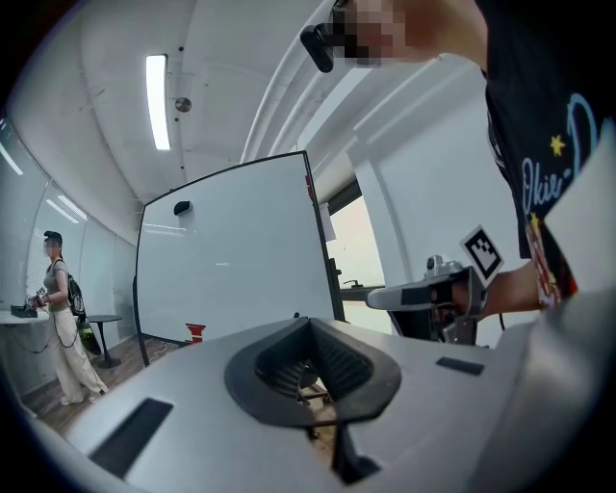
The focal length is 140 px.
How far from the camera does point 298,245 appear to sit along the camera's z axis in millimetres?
592

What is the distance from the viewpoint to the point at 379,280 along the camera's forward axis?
1016 mm

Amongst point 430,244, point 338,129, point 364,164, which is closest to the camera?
point 430,244

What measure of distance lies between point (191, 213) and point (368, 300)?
35.01 inches

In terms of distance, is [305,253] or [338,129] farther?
[338,129]

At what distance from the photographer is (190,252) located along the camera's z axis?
1.995 feet

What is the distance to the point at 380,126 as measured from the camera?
61.7cm

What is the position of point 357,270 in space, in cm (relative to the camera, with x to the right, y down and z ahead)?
(41.8, 20.2, 116.8)

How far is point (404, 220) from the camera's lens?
23.01 inches

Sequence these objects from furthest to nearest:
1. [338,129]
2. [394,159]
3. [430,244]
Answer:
1. [338,129]
2. [394,159]
3. [430,244]

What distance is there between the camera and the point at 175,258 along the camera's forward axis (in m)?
0.61

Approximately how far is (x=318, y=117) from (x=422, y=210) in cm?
83.7

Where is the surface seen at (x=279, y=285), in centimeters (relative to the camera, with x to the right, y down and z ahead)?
(-11.2, 15.8, 56.3)

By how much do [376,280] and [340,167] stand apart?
88.7 centimetres

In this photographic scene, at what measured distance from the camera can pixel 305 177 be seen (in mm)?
656

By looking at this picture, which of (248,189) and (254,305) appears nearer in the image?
(254,305)

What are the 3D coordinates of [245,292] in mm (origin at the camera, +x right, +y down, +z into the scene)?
(-256, 193, 563)

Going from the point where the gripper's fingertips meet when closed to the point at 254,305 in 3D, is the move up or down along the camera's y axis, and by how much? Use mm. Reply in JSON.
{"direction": "down", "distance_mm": 192}

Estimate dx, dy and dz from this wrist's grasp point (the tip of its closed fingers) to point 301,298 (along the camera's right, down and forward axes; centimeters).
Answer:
(-3.1, 15.1, 43.9)

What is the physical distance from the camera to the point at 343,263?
4.244 feet

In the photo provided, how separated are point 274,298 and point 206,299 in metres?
0.33

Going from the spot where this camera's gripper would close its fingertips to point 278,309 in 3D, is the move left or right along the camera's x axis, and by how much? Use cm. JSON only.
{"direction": "left", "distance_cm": 12.3}

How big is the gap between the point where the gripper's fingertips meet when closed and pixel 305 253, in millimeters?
474

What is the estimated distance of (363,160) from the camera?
0.70 metres

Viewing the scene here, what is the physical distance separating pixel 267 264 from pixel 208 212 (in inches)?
16.66

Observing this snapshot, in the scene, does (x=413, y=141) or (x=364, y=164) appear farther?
(x=364, y=164)

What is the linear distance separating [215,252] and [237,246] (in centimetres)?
11.8
